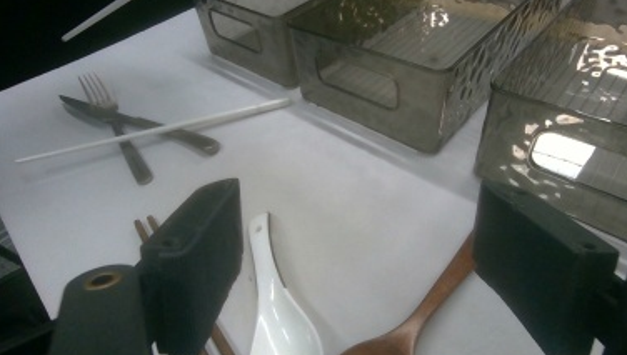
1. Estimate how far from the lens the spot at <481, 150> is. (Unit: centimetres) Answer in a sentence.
The spot at <481, 150> has a depth from the camera of 24.7 centimetres.
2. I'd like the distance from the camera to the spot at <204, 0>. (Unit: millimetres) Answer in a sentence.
The spot at <204, 0> has a depth from the camera of 386 millimetres.
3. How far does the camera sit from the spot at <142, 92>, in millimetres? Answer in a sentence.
Seen from the camera, the spot at <142, 92> lies at a depth of 411 millimetres.
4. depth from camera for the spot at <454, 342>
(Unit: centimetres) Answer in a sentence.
The depth of the spot at <454, 342> is 18.9 centimetres.
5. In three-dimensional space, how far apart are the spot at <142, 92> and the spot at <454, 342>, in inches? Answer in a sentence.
Going straight from the spot at <142, 92> to the spot at <454, 342> covers 15.5 inches.
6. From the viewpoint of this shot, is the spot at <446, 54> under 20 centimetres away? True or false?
false
